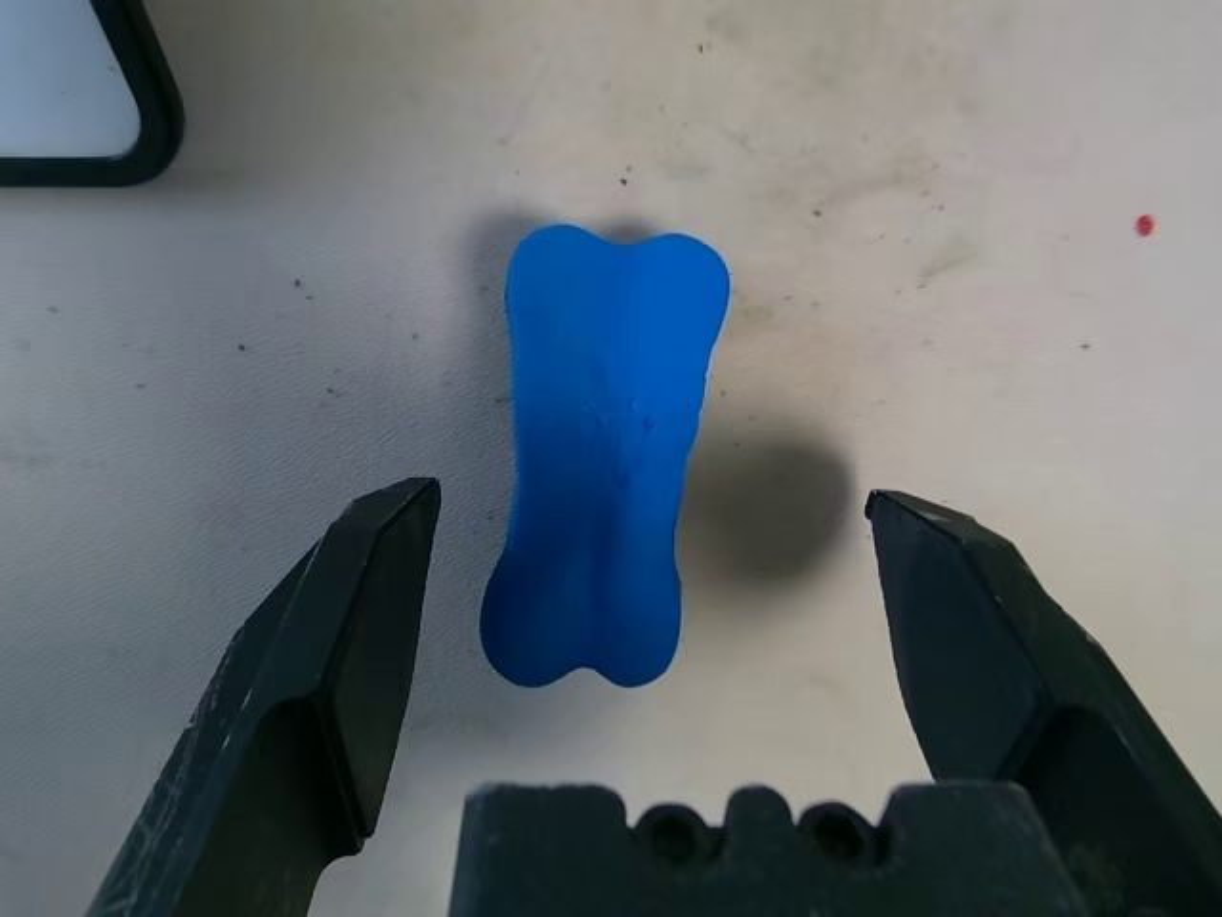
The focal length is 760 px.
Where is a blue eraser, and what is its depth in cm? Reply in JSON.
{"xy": [600, 469], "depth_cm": 11.7}
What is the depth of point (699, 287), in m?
0.116
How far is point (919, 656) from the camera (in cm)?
10.4
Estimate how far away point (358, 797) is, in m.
0.084
